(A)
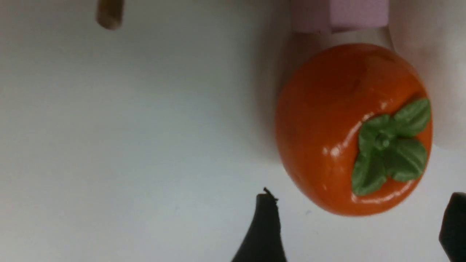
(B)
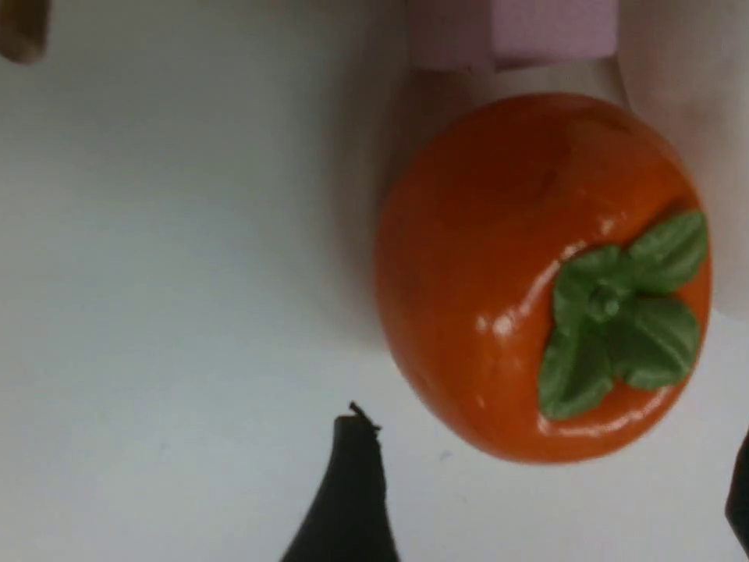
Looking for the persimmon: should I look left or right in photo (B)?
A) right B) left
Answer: A)
